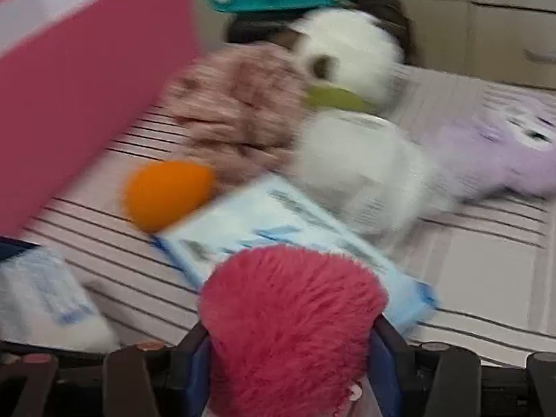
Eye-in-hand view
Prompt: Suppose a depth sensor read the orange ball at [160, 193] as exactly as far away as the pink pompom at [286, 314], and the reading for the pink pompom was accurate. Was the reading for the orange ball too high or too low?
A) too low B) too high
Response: A

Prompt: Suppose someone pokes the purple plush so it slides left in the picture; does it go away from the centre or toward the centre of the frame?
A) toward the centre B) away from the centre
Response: A

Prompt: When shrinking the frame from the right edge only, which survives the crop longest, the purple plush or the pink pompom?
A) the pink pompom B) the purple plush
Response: A

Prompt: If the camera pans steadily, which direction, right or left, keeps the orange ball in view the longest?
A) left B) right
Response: A

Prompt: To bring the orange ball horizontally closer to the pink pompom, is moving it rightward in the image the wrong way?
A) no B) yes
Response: A

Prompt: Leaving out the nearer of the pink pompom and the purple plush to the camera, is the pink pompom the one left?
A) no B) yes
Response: A

